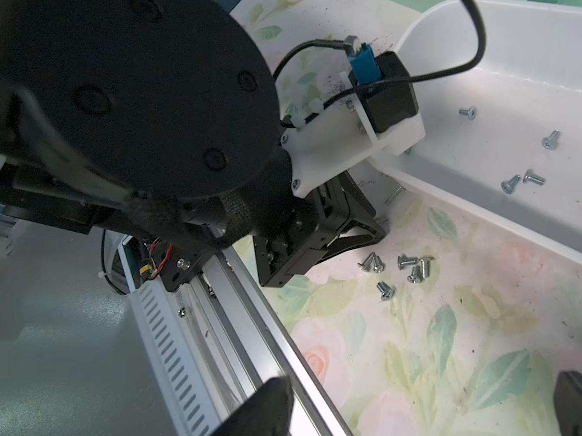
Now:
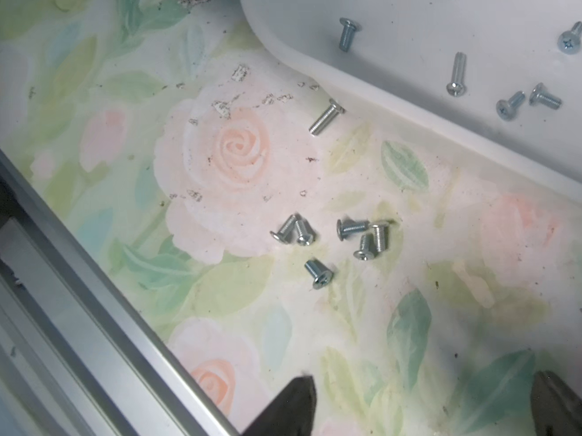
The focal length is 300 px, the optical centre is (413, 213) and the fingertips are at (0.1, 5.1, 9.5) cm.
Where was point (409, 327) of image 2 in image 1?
[441, 330]
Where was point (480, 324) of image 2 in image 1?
[490, 330]
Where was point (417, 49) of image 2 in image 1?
[451, 151]
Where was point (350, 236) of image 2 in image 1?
[406, 267]
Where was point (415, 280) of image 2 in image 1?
[446, 297]
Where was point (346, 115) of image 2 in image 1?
[406, 192]
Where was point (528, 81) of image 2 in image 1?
[522, 168]
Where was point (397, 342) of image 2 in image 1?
[433, 340]
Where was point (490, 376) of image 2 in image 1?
[497, 368]
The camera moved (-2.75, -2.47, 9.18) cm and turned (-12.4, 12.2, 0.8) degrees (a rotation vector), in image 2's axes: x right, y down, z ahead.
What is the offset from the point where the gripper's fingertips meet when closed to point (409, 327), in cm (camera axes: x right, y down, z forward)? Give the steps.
In image 1: (441, 330)
Lens distortion: small
With the camera's turn undone = (441, 330) rotated by (12.4, -12.2, -0.8) degrees = (378, 260)
Disparity in y = 260 - 327 = -67 px
Pixels from centre = 260 - 213 = 47 px
Depth = (focal length * move down - pixels from centre * move ahead) / disparity = (300 * (-2.47) - 47 * 9.18) / (-67) = (-741 - 431.46) / (-67) = -1172.46 / (-67) = 17.5 cm
Right of the camera ≈ -0.2 cm
Down from the camera ≈ 6.2 cm
Offset = (right, down, depth) - fingertips = (-0.2, 6.2, 17.5) - (0.1, 5.1, 9.5) = (-0.3, 1.1, 8.0) cm
Between the fingers? no
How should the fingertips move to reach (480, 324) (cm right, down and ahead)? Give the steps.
In image 1: (490, 330)
Lens distortion: small
With the camera's turn undone = (490, 330) rotated by (12.4, -12.2, -0.8) degrees = (423, 257)
Disparity in y = 257 - 324 = -67 px
Pixels from centre = 257 - 213 = 44 px
Depth = (focal length * move down - pixels from centre * move ahead) / disparity = (300 * (-2.47) - 44 * 9.18) / (-67) = (-741 - 403.92) / (-67) = -1144.92 / (-67) = 17.1 cm
Right of the camera ≈ 3.8 cm
Down from the camera ≈ 5.8 cm
Offset = (right, down, depth) - fingertips = (3.8, 5.8, 17.1) - (0.1, 5.1, 9.5) = (3.7, 0.7, 7.6) cm
Between the fingers? no
